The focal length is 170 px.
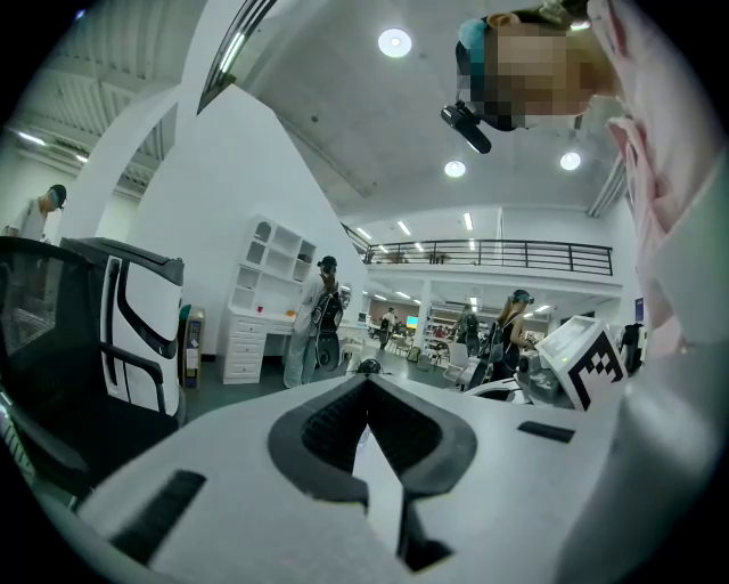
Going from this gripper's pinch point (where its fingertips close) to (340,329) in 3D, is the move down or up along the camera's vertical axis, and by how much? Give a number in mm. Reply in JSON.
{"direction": "down", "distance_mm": 584}

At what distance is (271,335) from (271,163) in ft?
8.071

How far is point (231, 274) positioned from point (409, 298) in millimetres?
5297

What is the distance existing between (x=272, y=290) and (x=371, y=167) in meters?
5.567

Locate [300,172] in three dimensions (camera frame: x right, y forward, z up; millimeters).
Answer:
(-1001, 2291, 1852)

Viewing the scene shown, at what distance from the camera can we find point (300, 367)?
177.4 centimetres

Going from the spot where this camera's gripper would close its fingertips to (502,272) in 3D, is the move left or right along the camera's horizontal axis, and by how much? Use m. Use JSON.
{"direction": "right", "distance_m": 3.438}

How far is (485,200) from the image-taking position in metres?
4.310

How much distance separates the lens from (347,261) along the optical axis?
3.366 metres

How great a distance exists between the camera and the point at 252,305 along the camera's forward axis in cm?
186.6

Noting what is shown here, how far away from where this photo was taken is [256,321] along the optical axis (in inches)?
61.59

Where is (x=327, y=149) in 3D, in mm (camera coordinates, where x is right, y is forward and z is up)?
(-1253, 4860, 4845)

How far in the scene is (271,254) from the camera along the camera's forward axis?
202.3cm

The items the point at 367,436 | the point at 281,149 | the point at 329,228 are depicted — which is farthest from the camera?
the point at 329,228

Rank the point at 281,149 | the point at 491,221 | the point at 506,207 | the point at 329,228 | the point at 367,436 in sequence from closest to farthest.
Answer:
the point at 367,436, the point at 281,149, the point at 329,228, the point at 506,207, the point at 491,221

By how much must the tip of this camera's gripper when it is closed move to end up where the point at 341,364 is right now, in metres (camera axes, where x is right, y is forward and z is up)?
(-0.429, 2.901, -1.313)

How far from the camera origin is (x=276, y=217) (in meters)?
2.106

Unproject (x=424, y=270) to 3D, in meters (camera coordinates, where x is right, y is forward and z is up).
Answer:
(1.750, 4.799, 0.574)

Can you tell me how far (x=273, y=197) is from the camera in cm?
203.6

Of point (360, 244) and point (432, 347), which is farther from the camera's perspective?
point (360, 244)

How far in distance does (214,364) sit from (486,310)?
7.106 m

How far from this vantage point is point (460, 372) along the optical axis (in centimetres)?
215.3

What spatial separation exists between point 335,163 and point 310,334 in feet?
20.540

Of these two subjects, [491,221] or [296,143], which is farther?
[491,221]

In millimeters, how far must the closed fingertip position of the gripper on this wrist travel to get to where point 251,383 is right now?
2081

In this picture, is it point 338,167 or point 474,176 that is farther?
point 338,167

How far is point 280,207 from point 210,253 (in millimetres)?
1126
